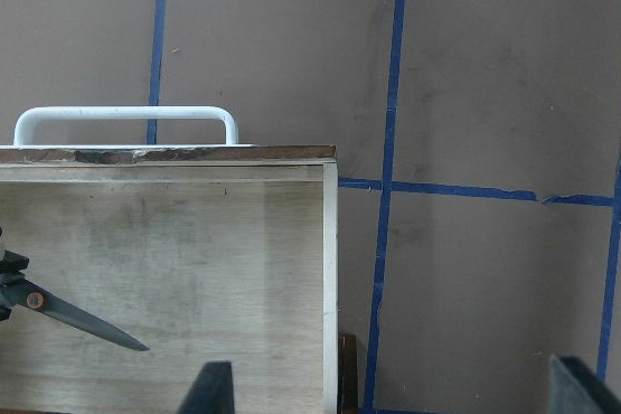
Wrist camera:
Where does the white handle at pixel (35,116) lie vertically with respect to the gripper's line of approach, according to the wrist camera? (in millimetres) To bring the jaws onto the white handle at pixel (35,116) vertically in the wrist view, the gripper should travel 82 millimeters up.
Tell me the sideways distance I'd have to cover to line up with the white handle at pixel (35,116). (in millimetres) The left-right offset of the white handle at pixel (35,116) with respect to the end effector is 247 millimeters left.
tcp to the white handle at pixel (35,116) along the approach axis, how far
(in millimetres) To be level with the white handle at pixel (35,116), the gripper must still advance 231 millimeters.
